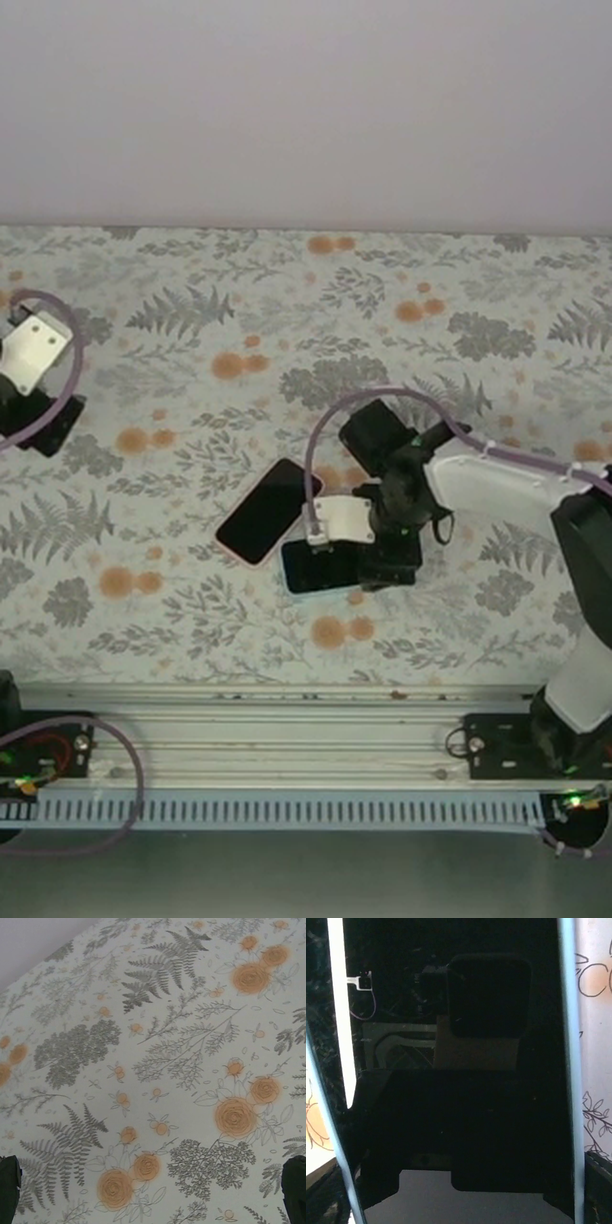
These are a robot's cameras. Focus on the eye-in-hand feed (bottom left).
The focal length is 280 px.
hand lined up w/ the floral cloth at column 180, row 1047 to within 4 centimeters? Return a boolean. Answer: false
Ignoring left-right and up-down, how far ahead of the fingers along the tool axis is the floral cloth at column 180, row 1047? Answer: Roughly 241 millimeters.
